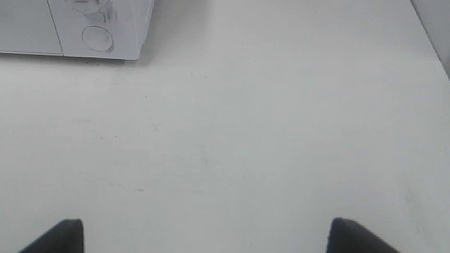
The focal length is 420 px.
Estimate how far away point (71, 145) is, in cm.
45.2
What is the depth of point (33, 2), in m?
0.463
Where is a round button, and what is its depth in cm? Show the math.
Position in the image: (97, 38)
Edges: (82, 38), (112, 38)
Apparent size = 112 − 82 = 30 px
Physical size ≈ 3.5 cm
Depth = focal length × physical size / apparent size = 420 × 3.5 / 30 = 49.0 cm
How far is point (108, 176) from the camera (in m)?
0.428
